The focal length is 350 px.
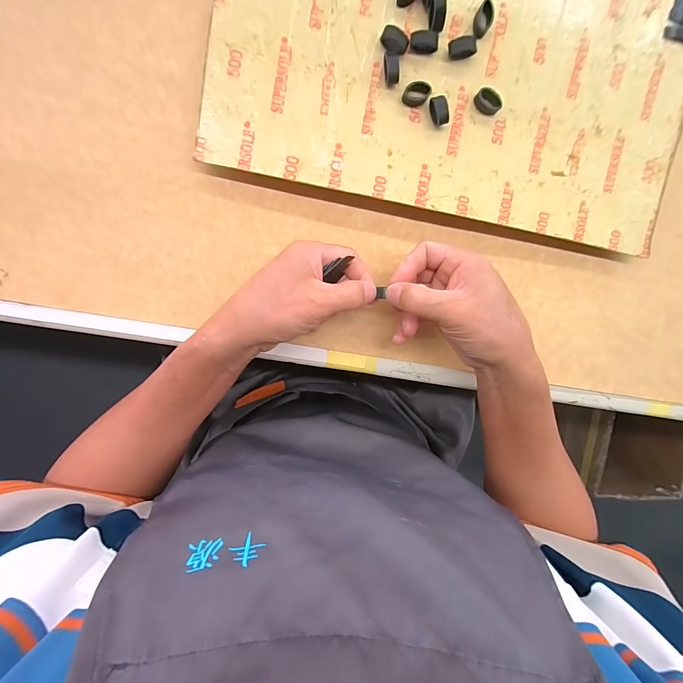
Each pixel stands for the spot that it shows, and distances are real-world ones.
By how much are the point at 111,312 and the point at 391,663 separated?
31.4 cm

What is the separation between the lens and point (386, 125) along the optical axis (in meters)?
0.28

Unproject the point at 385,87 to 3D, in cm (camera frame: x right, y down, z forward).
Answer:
(3.5, -20.1, 27.6)

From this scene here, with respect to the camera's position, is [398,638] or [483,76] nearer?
[398,638]

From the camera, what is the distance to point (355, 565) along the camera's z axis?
0.18m

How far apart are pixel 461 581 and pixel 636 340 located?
30.6 cm

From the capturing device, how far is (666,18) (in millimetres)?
289

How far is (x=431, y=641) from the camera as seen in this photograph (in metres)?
0.15

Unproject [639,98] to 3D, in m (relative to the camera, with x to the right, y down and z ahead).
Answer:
(0.255, -0.208, 0.298)

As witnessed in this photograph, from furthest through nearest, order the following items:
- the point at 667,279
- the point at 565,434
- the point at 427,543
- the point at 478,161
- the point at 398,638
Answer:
the point at 565,434 → the point at 667,279 → the point at 478,161 → the point at 427,543 → the point at 398,638

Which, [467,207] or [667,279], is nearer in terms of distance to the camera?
[467,207]

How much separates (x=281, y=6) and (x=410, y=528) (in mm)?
376

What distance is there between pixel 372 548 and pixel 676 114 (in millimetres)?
429

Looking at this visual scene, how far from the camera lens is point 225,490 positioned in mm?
228

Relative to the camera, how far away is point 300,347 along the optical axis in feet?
1.05

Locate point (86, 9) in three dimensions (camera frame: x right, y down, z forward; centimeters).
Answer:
(-19.3, -25.0, 26.3)

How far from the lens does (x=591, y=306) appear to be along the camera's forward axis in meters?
0.34

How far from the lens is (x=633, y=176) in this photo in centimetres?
30.8

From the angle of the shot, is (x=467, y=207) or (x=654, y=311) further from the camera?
(x=654, y=311)

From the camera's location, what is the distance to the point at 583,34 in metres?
0.28

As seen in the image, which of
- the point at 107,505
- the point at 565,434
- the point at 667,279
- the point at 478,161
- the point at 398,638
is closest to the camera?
the point at 398,638

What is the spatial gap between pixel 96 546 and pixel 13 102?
32.8 cm

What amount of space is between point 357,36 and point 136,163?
202mm
